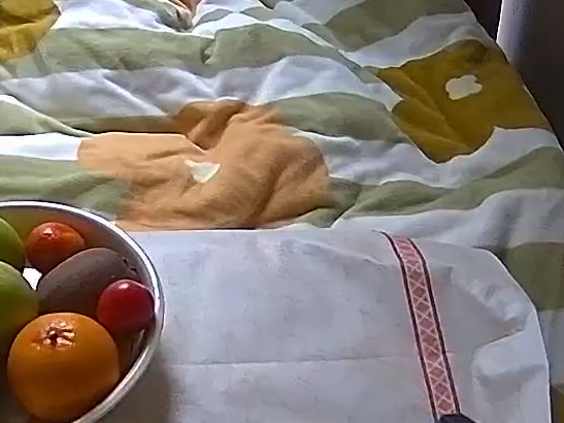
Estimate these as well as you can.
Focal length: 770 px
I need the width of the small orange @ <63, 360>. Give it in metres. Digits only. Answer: 0.06
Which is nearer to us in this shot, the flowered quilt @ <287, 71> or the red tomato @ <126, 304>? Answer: red tomato
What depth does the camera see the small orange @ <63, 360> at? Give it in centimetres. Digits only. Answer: 40
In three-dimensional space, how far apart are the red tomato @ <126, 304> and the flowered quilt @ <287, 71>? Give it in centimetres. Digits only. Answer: 61
